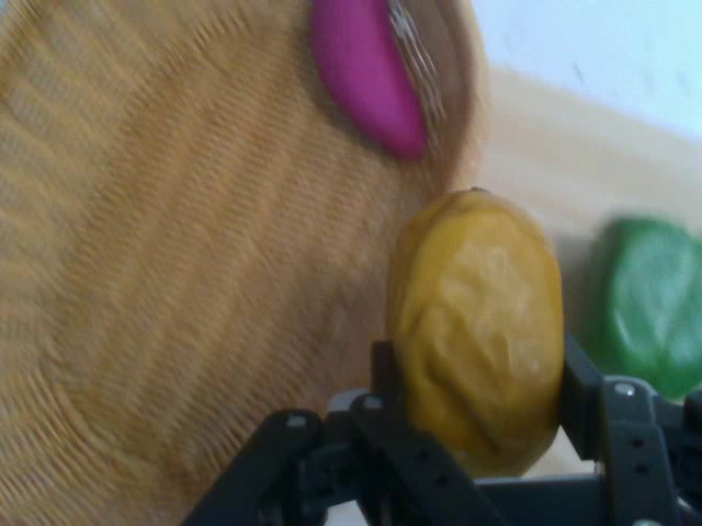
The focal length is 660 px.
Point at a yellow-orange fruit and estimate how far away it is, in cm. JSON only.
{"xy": [477, 323], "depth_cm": 15.3}
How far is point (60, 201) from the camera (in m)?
0.392
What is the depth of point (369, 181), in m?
0.375
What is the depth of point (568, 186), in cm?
36.6
